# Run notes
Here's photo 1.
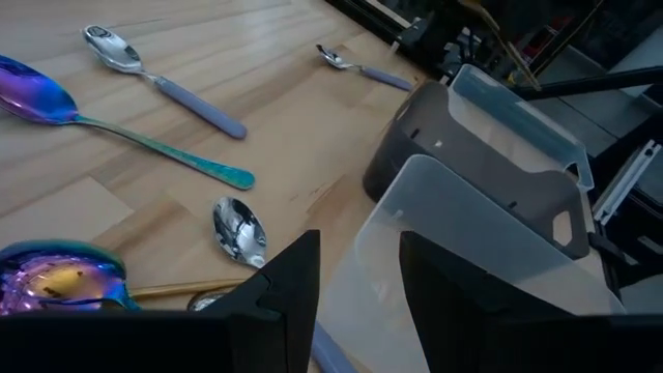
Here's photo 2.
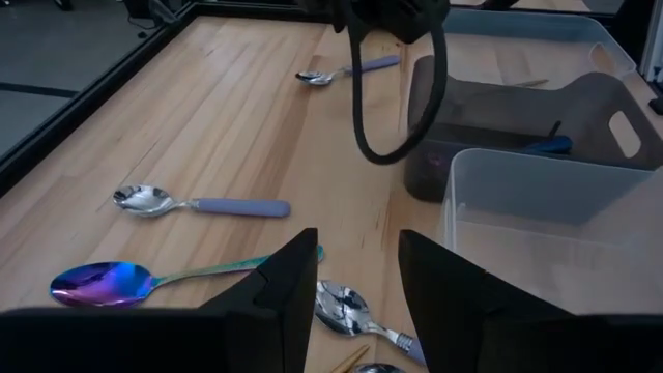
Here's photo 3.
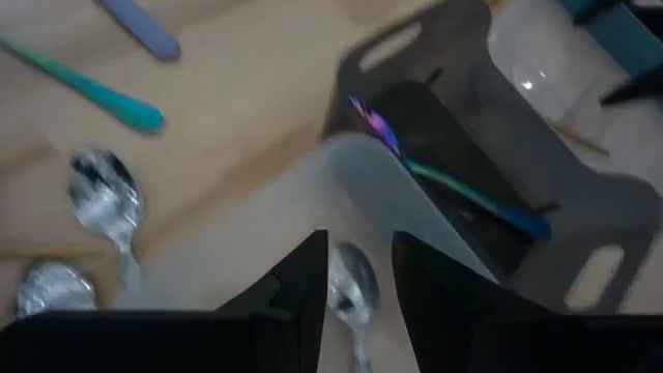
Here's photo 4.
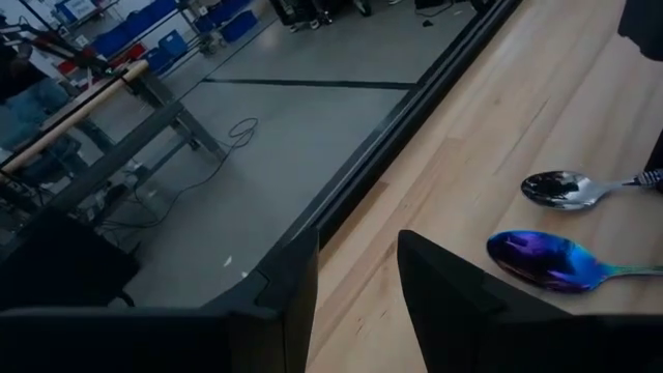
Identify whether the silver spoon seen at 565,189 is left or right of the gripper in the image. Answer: right
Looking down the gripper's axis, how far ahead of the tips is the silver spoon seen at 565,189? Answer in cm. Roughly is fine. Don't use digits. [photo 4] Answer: fourteen centimetres
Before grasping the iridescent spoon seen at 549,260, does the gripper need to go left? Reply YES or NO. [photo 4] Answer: NO
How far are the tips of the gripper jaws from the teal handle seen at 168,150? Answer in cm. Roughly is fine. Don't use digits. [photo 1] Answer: twenty-two centimetres
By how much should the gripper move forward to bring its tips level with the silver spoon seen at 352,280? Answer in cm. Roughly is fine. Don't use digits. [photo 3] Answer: nine centimetres
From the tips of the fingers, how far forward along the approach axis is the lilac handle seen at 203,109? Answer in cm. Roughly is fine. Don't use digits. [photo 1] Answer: twenty-two centimetres
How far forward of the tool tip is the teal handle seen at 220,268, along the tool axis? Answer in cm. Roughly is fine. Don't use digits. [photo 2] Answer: fifteen centimetres
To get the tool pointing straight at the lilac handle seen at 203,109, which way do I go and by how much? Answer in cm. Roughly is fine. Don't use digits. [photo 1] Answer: left: thirteen centimetres, up: two centimetres
